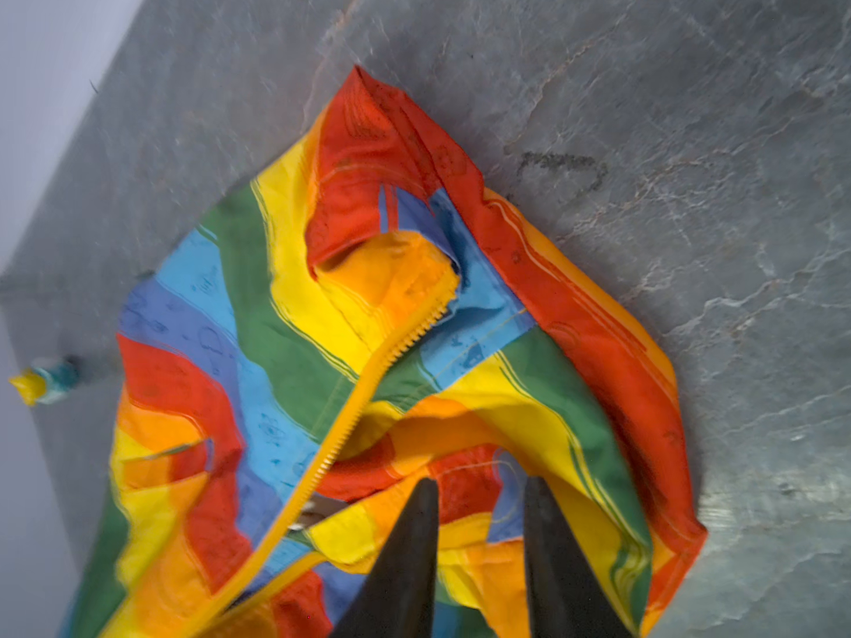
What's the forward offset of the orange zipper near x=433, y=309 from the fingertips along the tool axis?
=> about 7.5 cm
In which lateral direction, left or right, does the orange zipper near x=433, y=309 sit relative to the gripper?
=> left
